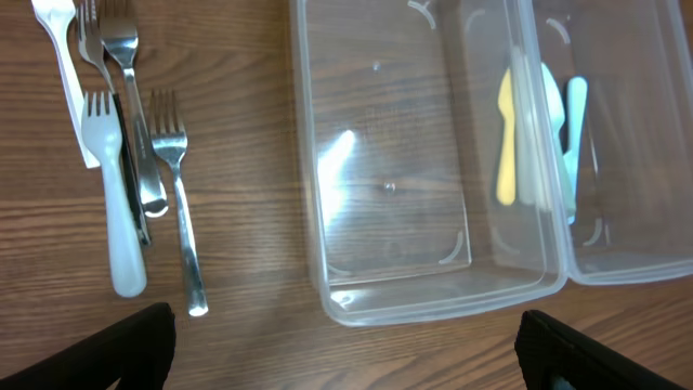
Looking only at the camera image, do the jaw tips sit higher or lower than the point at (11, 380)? higher
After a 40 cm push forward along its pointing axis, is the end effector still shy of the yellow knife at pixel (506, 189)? no
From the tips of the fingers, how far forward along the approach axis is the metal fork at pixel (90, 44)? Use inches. 8.9
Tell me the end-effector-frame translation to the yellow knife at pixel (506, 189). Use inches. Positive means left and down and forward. (-6.6, +3.3, +10.4)
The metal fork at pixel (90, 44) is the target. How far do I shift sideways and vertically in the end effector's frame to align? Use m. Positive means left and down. (+0.201, -0.059)
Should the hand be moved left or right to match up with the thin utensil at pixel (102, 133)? left
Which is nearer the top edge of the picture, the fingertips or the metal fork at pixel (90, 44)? the metal fork at pixel (90, 44)
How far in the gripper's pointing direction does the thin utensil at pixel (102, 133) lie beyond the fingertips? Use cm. 18.3
